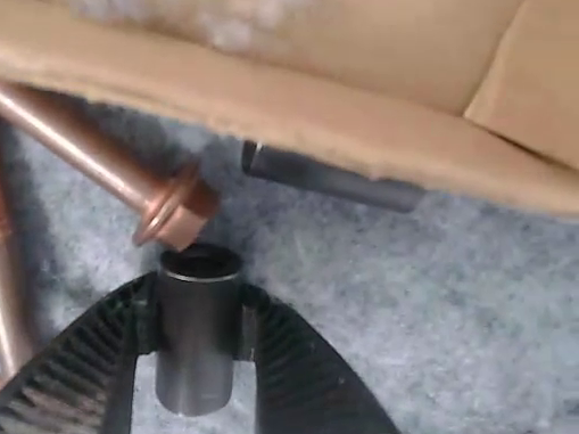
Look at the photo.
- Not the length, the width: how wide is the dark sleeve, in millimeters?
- 18 millimeters.
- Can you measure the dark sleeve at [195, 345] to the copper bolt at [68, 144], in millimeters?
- 49 millimeters.
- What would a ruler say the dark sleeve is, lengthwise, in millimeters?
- 39 millimeters.
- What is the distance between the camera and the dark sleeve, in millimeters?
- 108 millimeters.
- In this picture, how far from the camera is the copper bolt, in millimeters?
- 92 millimeters.
